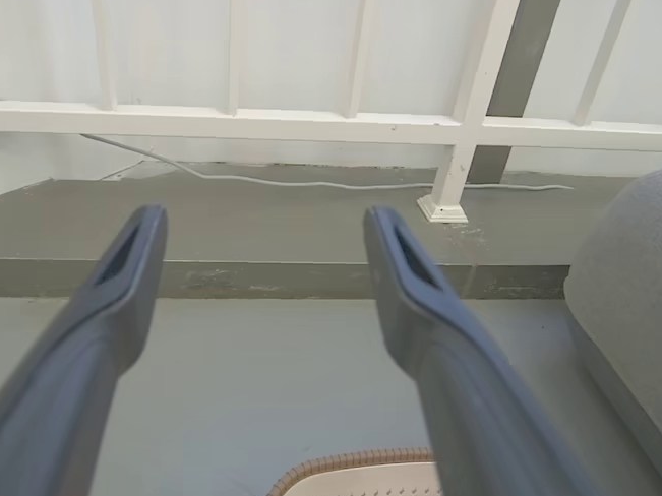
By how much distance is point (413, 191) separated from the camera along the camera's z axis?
3.364 ft

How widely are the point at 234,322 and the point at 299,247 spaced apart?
16.2cm

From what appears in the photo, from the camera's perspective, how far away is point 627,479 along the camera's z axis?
67.0 cm

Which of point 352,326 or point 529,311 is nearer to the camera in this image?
point 352,326

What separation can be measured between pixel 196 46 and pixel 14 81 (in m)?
0.347

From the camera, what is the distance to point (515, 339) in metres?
0.831

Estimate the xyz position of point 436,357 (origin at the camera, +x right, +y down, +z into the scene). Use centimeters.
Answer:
(1.5, 1.6, 7.8)

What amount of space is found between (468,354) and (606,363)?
2.310ft

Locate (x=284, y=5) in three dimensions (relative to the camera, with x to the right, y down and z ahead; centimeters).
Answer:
(-8.6, -46.6, 90.9)

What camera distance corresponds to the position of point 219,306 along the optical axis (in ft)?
2.573

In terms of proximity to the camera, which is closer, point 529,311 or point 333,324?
point 333,324

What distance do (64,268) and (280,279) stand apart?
33.5 cm

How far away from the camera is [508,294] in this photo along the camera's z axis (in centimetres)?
90.2

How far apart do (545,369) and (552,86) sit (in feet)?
2.002

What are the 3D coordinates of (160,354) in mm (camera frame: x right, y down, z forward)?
(-240, 151, 690)

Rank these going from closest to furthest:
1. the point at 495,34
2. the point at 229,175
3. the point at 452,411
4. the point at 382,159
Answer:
the point at 452,411 → the point at 495,34 → the point at 229,175 → the point at 382,159

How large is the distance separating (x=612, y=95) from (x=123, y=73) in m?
1.035

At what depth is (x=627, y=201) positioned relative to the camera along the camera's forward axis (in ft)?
2.169

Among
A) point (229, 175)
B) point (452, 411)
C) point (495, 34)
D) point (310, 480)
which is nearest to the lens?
point (452, 411)

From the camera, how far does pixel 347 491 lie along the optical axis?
0.479m

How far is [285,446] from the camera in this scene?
61.9cm

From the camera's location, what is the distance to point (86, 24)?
2.612ft

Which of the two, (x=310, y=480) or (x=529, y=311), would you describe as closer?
(x=310, y=480)
